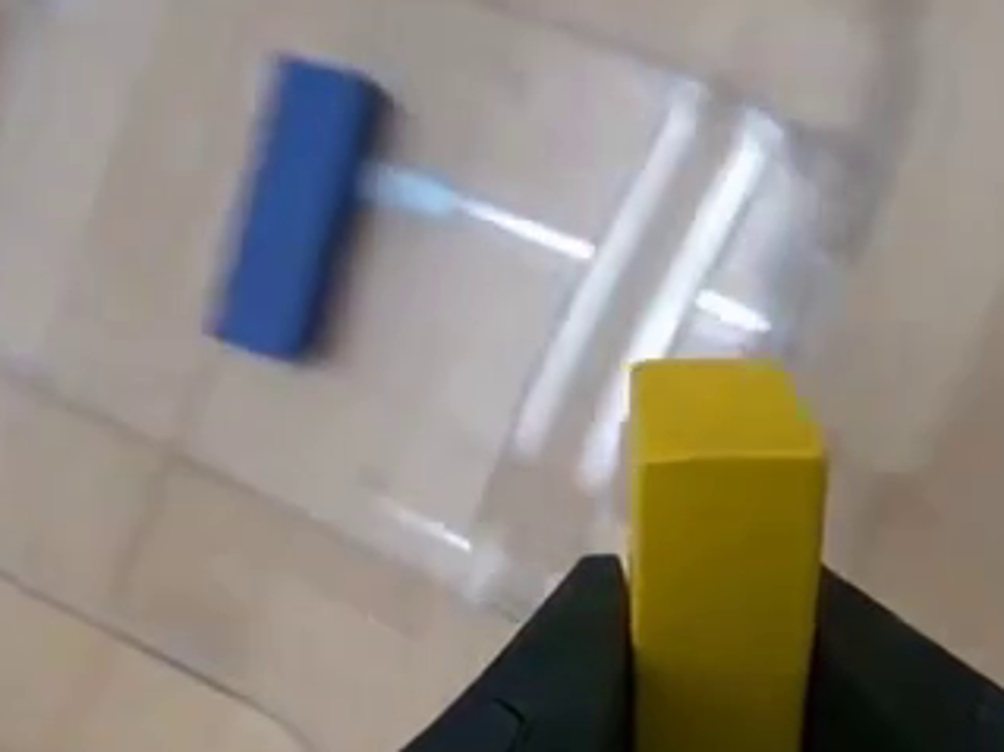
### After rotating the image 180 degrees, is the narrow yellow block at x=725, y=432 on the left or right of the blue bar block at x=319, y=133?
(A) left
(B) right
A

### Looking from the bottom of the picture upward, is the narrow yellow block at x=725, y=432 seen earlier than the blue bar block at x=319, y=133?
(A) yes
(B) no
A

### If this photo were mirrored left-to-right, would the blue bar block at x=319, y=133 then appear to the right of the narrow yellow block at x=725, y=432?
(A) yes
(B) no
A

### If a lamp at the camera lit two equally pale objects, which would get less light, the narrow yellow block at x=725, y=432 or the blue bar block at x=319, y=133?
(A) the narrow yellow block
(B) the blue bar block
B

